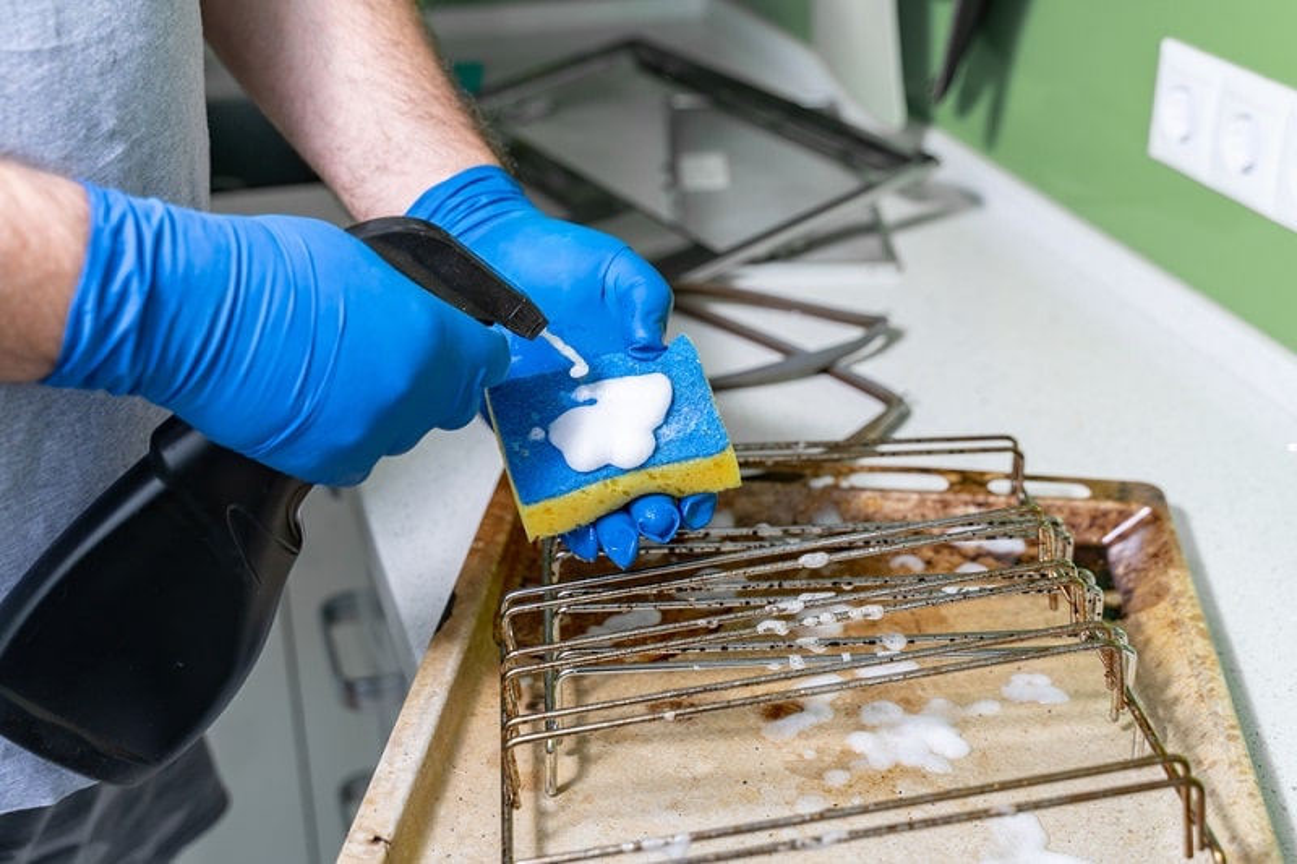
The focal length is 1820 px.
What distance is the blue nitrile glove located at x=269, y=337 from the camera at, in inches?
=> 29.0
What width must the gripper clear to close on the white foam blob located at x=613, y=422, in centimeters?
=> 4.3
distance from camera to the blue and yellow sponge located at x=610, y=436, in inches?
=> 32.4
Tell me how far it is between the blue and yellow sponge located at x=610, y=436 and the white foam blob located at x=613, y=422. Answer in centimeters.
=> 0.9
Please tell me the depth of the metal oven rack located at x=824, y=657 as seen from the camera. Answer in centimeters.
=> 78.7
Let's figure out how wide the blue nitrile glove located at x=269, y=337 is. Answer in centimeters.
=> 9.7
